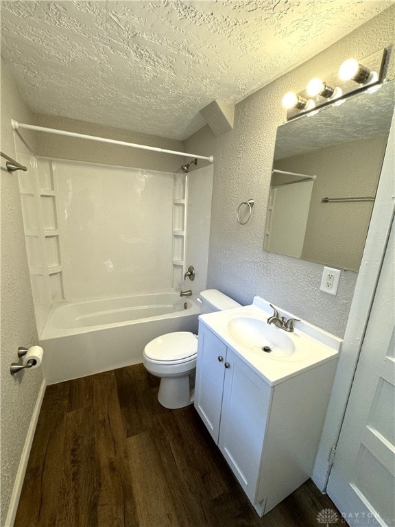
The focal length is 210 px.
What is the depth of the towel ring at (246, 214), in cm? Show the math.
Opposite edges: (249, 199), (242, 225)
Real size ≈ 20.4 cm
Apparent size = √((249 − 242)² + (225 − 199)²) = 27 px
Distance = focal length × real size / apparent size = 210 × 20.4 / 27 = 158.7 cm
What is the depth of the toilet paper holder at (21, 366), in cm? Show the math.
Opposite edges: (9, 373), (34, 359)
Real size ≈ 14.3 cm
Apparent size = √((34 − 9)² + (373 − 359)²) = 29 px
Distance = focal length × real size / apparent size = 210 × 14.3 / 29 = 103.6 cm
